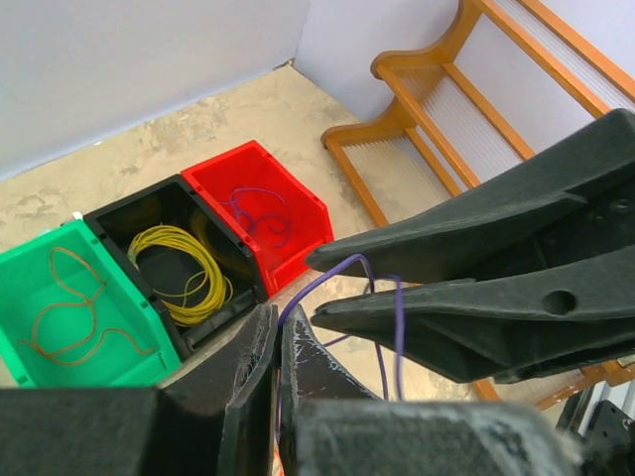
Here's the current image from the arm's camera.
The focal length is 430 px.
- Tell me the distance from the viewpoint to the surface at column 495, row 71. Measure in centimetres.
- Its depth is about 63.8 centimetres.
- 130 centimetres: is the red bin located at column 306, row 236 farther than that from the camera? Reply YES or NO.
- NO
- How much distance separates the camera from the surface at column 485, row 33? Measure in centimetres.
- About 62.0 centimetres.
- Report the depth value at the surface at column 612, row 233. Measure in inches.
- I'd estimate 5.8 inches.
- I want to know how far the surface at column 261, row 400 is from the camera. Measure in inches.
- Close to 3.1 inches.
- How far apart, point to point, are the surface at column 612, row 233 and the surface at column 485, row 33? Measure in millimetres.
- Just about 574 millimetres.
